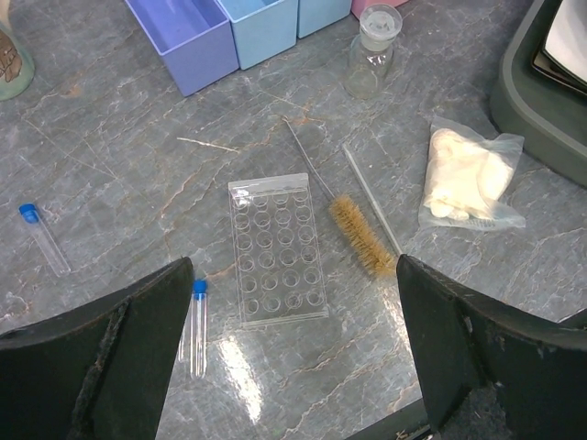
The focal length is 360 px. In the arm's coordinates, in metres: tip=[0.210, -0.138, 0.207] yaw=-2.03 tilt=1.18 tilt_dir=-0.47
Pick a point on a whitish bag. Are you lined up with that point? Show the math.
Whitish bag: pixel (471, 169)
Going straight down, the gripper lands at: (294, 303)
Offset right in the image ≈ 0.176 m
Offset up in the image ≈ 0.126 m
Image right, in the arm's axes = (cos(yaw), sin(yaw)) = (cos(-2.03), sin(-2.03)) = (-0.443, -0.896)
Image up, in the arm's axes = (-sin(yaw), cos(yaw)) = (0.896, -0.443)
Move = offset right * image right + offset up * image up = 0.176 * (-0.443, -0.896) + 0.126 * (0.896, -0.443) = (0.035, -0.214) m
Goal = tip + move = (0.210, -0.138) + (0.035, -0.214) = (0.245, -0.352) m
Length of the move = sqrt(0.035^2 + (-0.214)^2) = 0.217 m
Lined up (within 0.02 m)? 0.217 >= 0.02, so no
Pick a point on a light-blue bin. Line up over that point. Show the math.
Light-blue bin: pixel (263, 23)
Going straight down, the gripper lands at: (294, 303)
Offset right in the image ≈ -0.030 m
Offset up in the image ≈ 0.268 m
Image right, in the arm's axes = (cos(yaw), sin(yaw)) = (cos(-2.03), sin(-2.03)) = (-0.443, -0.896)
Image up, in the arm's axes = (-sin(yaw), cos(yaw)) = (0.896, -0.443)
Move = offset right * image right + offset up * image up = -0.030 * (-0.443, -0.896) + 0.268 * (0.896, -0.443) = (0.253, -0.092) m
Goal = tip + move = (0.210, -0.138) + (0.253, -0.092) = (0.463, -0.230) m
Length of the move = sqrt(0.253^2 + (-0.092)^2) = 0.269 m
Lined up before moving (within 0.02 m)? 0.269 >= 0.02, so no
